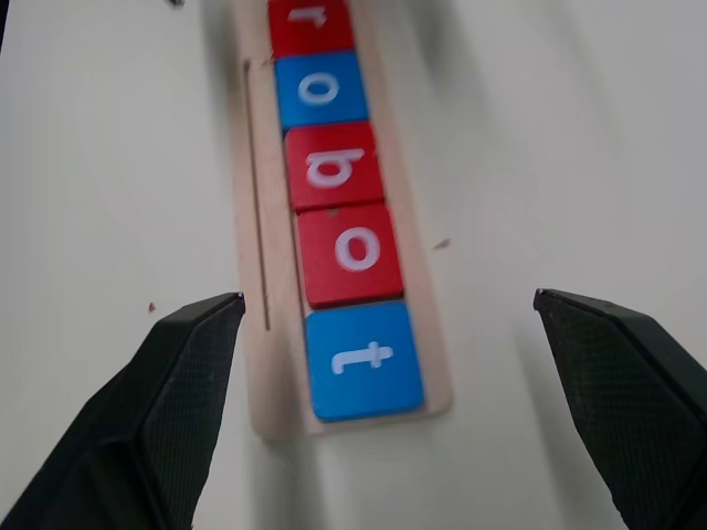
estimated width of the red block @ x=347, y=243 (inches):
1.0
distance from camera to the red block @ x=347, y=243 (inches):
4.8
